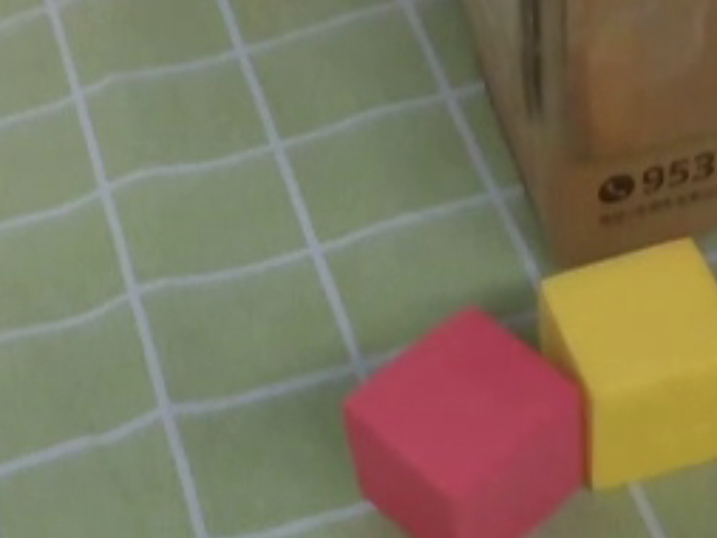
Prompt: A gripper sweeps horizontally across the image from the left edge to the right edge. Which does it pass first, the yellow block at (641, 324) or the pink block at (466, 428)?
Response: the pink block

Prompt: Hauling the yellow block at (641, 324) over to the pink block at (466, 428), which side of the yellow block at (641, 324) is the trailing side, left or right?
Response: right

